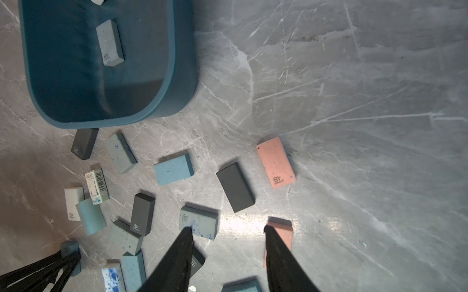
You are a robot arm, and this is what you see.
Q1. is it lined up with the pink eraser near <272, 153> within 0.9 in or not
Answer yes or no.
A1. no

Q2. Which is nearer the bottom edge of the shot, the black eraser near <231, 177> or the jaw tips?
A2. the jaw tips

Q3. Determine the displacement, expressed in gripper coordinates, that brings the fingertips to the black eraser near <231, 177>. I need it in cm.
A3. right: 0.2; down: 2.1; forward: 7.8

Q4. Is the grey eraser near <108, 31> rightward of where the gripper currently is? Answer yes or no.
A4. no

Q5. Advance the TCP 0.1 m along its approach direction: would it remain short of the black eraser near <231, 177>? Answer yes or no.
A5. no

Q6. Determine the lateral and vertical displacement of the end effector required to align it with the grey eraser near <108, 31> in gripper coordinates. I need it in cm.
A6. left: 14.8; up: 11.1

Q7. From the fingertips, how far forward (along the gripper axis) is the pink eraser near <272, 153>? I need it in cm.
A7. 7.8

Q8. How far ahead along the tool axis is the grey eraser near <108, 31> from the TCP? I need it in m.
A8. 0.169

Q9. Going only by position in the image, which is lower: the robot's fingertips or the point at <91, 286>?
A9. the point at <91, 286>

